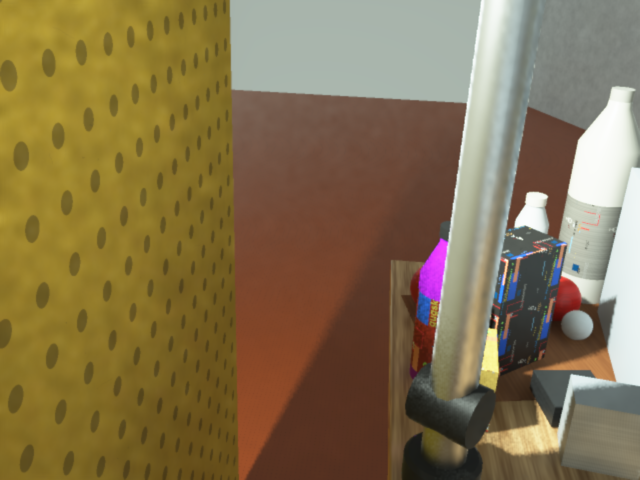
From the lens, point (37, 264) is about 465 mm away.
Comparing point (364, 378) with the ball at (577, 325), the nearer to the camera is the ball at (577, 325).
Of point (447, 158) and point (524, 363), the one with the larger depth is point (447, 158).
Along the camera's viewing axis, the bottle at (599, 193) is 911 mm out.
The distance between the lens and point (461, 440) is 570 mm.
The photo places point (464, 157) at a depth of 503 mm.
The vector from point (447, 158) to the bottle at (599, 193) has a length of 2929 mm.
